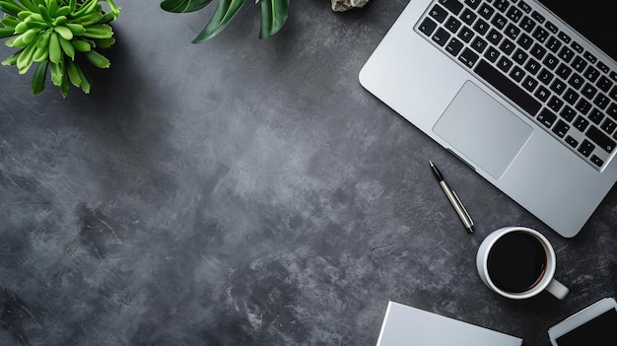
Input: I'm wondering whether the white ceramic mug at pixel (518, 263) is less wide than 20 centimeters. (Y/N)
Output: Y.
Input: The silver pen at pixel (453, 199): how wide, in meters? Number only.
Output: 0.012
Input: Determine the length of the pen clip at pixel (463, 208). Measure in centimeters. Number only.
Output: 5.0
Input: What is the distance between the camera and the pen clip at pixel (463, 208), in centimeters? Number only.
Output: 118.7
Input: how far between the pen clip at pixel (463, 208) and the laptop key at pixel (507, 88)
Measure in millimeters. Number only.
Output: 158
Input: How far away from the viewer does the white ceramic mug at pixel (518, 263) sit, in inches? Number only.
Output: 44.8
